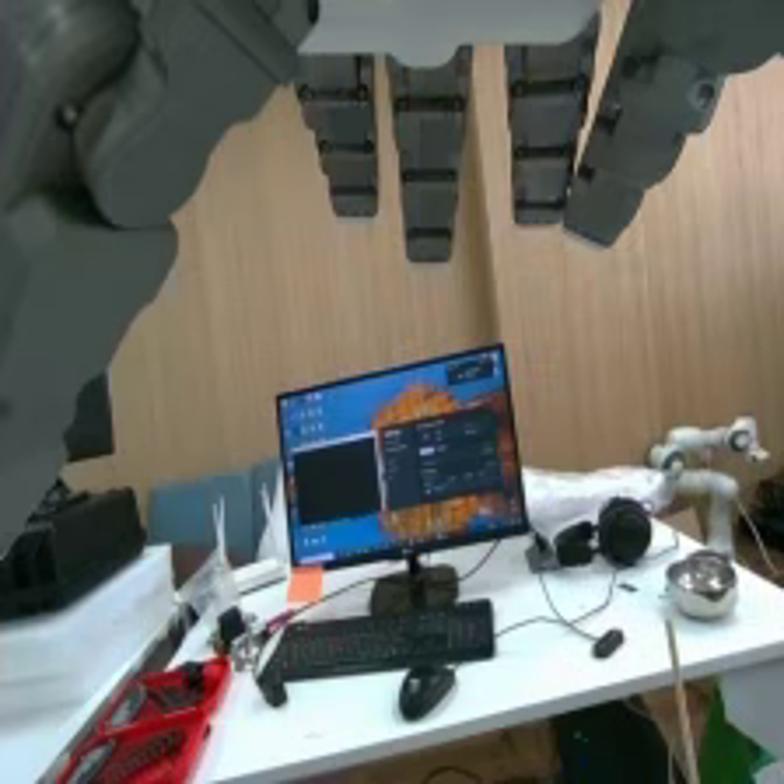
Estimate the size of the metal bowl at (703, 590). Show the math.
Real span ≈ 11.2 cm
Endpoints: (703, 551), (703, 617)
Apparent span = 617 − 551 = 66 px
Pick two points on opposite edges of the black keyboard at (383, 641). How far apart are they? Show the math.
Real span ≈ 43.0 cm
Endpoints: (276, 654), (491, 629)
Apparent span = √((491 − 276)² + (654 − 629)²) = 216 px
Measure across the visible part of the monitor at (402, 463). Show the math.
Real span ≈ 54.1 cm
Endpoints: (285, 479), (517, 449)
Apparent span = √((517 − 285)² + (479 − 449)²) = 234 px
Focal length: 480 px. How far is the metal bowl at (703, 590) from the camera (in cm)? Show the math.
Depth = focal length × real span / apparent span = 480 × 11.2 / 66 = 81.5 cm
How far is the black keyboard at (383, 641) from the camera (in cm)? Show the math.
Depth = focal length × real span / apparent span = 480 × 43.0 / 216 = 95.6 cm
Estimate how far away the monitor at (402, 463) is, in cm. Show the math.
Depth = focal length × real span / apparent span = 480 × 54.1 / 234 = 111.0 cm
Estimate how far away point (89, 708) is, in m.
0.952
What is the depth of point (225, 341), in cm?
287.1
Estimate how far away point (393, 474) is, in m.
1.106
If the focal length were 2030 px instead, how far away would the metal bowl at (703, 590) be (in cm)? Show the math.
Depth = focal length × real span / apparent span = 2030 × 11.2 / 66 = 344.5 cm
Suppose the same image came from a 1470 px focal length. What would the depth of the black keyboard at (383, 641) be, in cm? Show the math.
Depth = focal length × real span / apparent span = 1470 × 43.0 / 216 = 292.6 cm
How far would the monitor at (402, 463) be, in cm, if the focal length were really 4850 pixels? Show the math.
Depth = focal length × real span / apparent span = 4850 × 54.1 / 234 = 1121.3 cm
